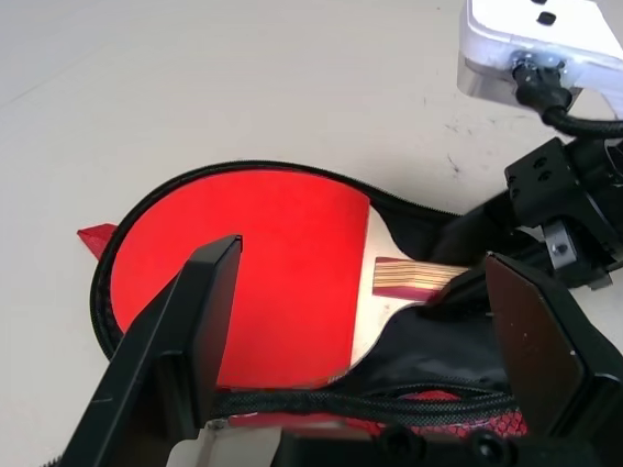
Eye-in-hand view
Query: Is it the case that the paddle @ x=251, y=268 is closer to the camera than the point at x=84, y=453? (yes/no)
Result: no
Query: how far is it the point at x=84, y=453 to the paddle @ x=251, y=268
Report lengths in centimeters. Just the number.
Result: 19.7
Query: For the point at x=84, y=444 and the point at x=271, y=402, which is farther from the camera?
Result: point at x=271, y=402
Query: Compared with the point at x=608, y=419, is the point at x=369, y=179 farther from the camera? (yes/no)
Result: yes
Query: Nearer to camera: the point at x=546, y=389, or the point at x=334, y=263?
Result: point at x=546, y=389
